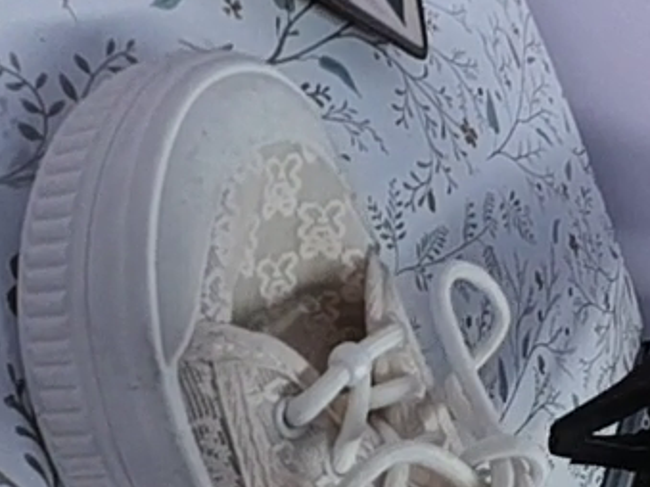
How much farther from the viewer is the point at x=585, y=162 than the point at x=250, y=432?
The range offset of the point at x=585, y=162 beyond the point at x=250, y=432 is 44.5 cm.
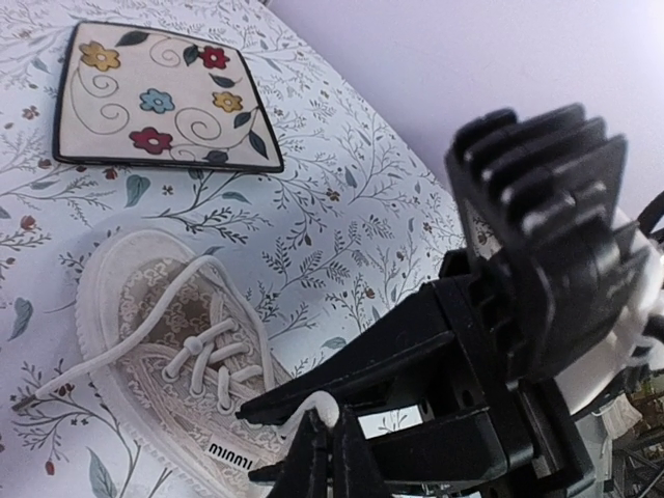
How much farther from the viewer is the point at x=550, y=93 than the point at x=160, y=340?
The range offset of the point at x=550, y=93 beyond the point at x=160, y=340 is 29.5 cm.
